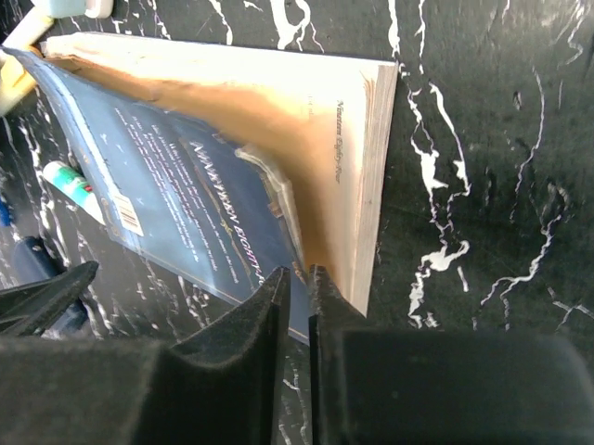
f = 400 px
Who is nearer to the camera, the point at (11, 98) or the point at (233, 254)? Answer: point at (233, 254)
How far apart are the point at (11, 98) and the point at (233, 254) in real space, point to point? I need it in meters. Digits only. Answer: 0.272
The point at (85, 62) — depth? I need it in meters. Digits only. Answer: 0.255
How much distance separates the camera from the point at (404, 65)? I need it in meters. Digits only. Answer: 0.151
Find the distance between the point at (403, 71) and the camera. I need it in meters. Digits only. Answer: 0.152
